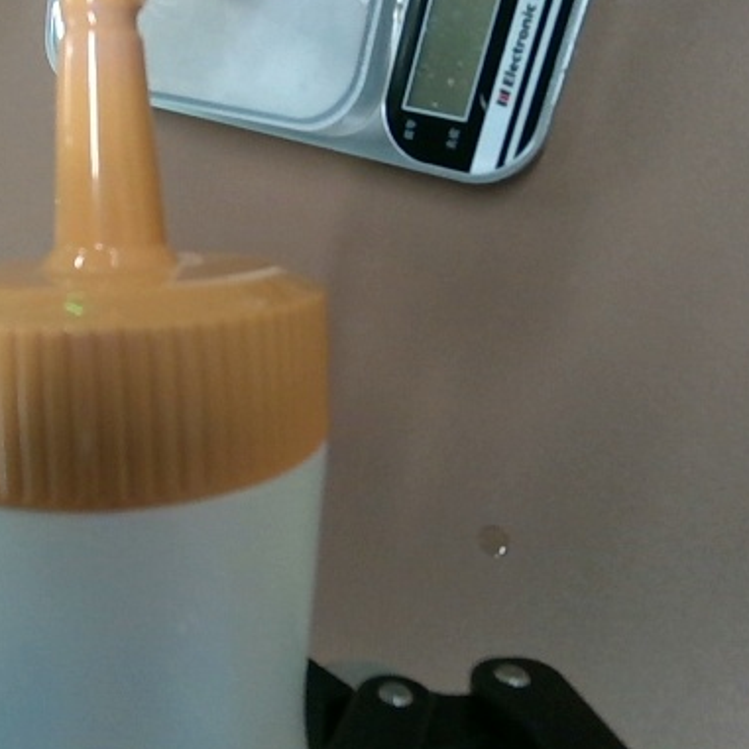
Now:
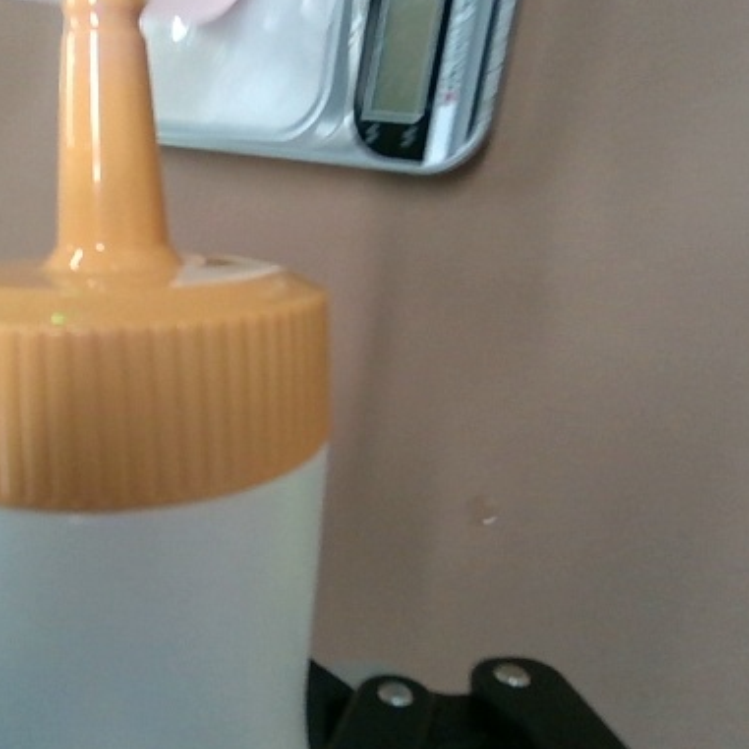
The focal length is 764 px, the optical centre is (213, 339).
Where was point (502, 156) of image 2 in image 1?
[557, 167]
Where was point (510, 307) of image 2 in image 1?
[548, 334]
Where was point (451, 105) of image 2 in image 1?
[507, 106]
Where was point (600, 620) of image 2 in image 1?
[613, 663]
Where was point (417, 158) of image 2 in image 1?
[463, 165]
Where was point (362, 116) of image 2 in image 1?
[401, 105]
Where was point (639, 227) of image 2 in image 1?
[708, 264]
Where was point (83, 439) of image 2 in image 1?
moved
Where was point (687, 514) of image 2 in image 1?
[720, 572]
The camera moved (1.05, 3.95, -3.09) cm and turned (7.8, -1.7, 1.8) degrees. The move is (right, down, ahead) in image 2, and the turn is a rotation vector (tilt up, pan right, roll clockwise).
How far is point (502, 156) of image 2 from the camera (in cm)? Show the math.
Same point in image 1: (557, 167)
Lens distortion: small
With the camera's turn undone = (557, 167) rotated by (-7.8, 1.7, -1.8) degrees = (573, 261)
Shift in y = 261 − 156 = 105 px
Pixels from centre = 261 − 339 = -78 px
Depth = (focal length × move down − pixels from centre × move ahead) ÷ shift = (764 × 3.95 − (-78) × (-3.09)) ÷ 105 = (3017.8 − 241.02) ÷ 105 = 2776.78 ÷ 105 = 26.4 cm
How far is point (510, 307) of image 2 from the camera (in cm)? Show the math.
Same point in image 1: (548, 334)
Lens distortion: small
With the camera's turn undone = (548, 334) rotated by (-7.8, 1.7, -1.8) degrees = (579, 428)
Shift in y = 428 − 307 = 121 px
Pixels from centre = 428 − 339 = 89 px
Depth = (focal length × move down − pixels from centre × move ahead) ÷ shift = (764 × 3.95 − 89 × (-3.09)) ÷ 121 = (3017.8 − (-275.01)) ÷ 121 = 3292.81 ÷ 121 = 27.2 cm
